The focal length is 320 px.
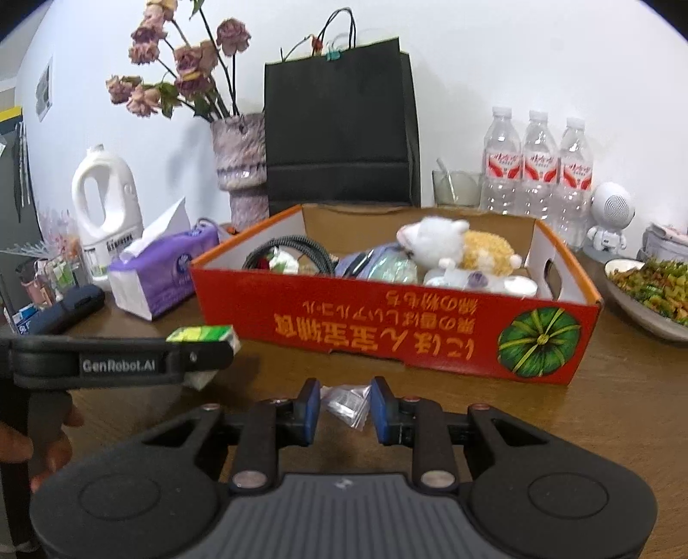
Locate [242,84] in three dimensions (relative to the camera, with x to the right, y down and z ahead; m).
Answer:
(-0.231, -0.507, 0.564)

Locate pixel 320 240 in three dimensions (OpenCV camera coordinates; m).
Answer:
(-0.036, -0.101, 0.459)

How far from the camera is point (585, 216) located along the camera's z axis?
39.5 cm

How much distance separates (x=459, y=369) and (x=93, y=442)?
0.29m

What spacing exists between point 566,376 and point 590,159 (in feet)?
1.31

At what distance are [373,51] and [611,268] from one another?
45.4cm

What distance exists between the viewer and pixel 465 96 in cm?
42.9

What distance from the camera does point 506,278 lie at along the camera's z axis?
310mm

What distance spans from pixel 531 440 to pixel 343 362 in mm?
185

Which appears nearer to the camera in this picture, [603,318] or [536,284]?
[603,318]

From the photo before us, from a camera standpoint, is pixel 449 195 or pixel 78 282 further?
pixel 78 282

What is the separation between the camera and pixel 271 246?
275 millimetres

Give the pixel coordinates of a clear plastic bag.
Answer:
(347, 404)

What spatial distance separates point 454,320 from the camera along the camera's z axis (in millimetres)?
199

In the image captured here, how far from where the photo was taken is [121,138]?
79.2 cm

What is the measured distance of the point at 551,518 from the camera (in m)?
0.04

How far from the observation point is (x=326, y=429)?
19.1 cm
